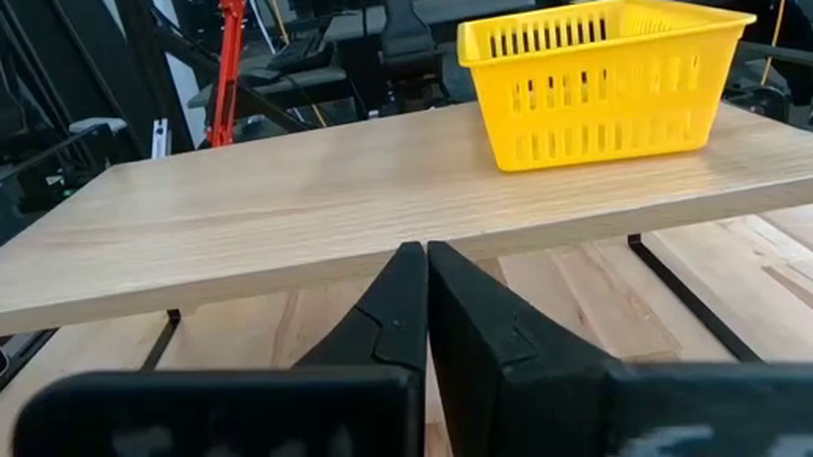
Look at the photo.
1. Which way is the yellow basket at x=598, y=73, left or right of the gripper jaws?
right
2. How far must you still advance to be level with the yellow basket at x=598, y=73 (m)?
0.134
